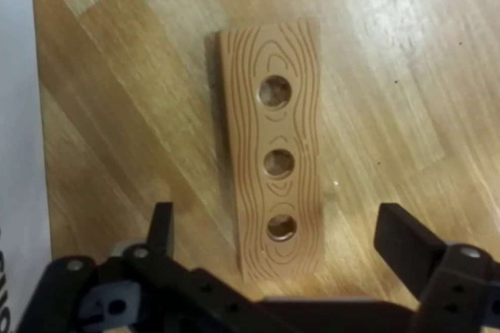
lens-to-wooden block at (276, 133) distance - 149 millimeters
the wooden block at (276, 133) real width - 36 millimeters
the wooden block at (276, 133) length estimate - 110 millimeters
